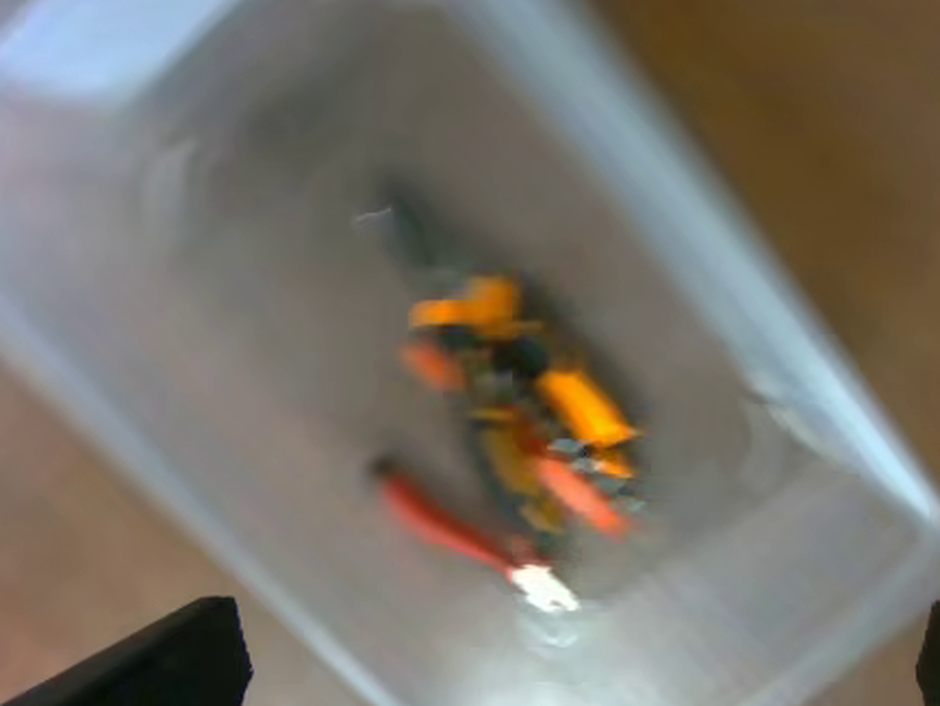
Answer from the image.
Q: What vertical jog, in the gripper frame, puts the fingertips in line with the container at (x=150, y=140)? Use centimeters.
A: Up: 4.0 centimeters
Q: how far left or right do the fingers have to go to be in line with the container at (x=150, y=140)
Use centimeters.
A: Left: 17.8 centimeters
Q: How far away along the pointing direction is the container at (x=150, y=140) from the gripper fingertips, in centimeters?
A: 23.1 centimeters
